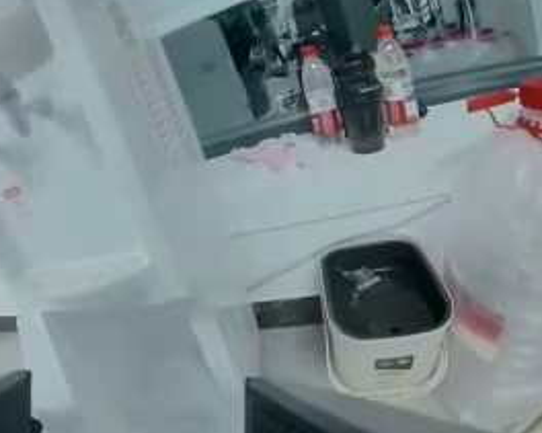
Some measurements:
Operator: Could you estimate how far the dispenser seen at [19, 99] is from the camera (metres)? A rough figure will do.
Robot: roughly 0.22 m
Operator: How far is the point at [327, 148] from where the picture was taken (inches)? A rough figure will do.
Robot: roughly 29 in
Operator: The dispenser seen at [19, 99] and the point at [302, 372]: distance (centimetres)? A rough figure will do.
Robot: roughly 71 cm
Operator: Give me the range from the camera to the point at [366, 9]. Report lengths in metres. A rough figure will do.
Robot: roughly 0.70 m
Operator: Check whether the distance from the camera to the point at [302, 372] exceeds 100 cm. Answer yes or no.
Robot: no
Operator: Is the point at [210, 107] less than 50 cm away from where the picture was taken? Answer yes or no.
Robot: no
